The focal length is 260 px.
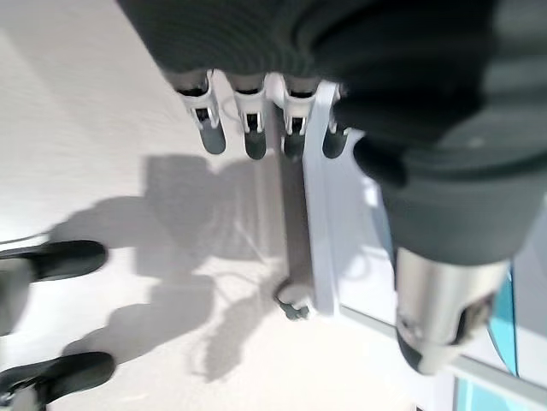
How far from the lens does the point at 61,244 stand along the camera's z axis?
520 mm

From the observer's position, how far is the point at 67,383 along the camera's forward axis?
1.646 ft

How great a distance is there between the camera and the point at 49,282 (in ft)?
1.81

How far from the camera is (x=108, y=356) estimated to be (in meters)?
0.57

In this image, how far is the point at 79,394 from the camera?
0.57m

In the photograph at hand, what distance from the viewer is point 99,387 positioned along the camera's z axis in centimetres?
58.8

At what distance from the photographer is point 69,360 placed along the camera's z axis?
52.8cm

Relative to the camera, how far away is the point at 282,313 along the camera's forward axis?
797 millimetres
